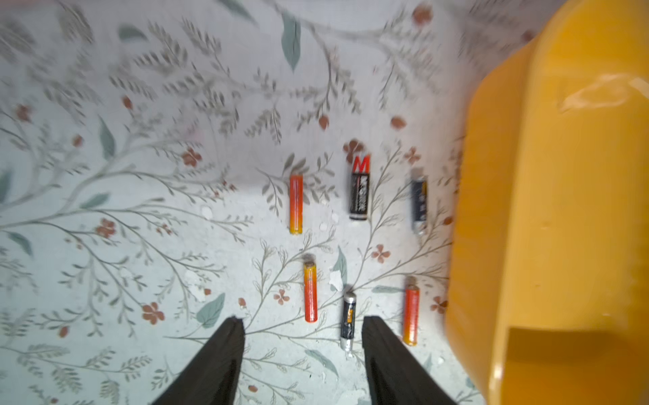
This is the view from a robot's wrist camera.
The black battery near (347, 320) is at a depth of 7.2 inches.
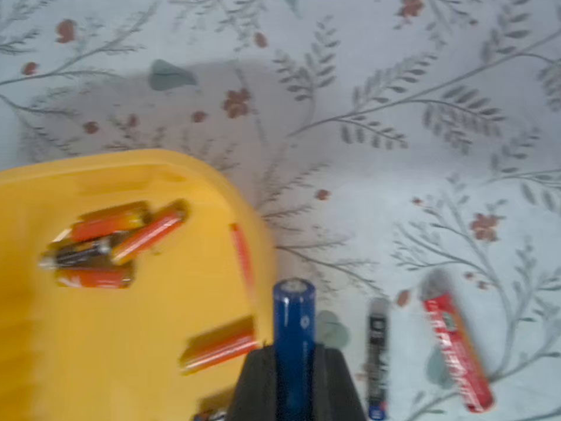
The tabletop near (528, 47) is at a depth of 7.4 inches.
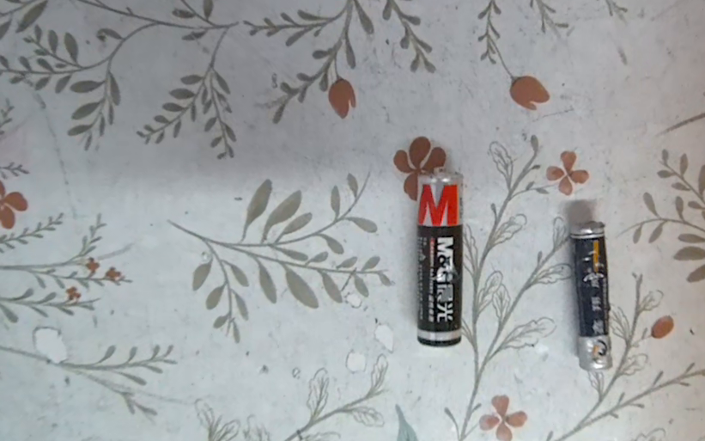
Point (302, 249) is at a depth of 7.2 inches.
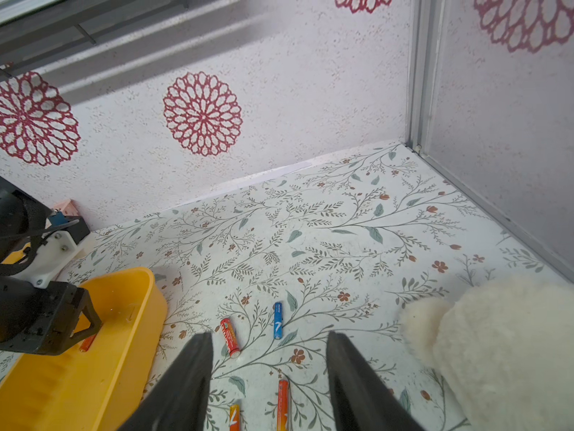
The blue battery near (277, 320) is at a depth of 12.2 inches.
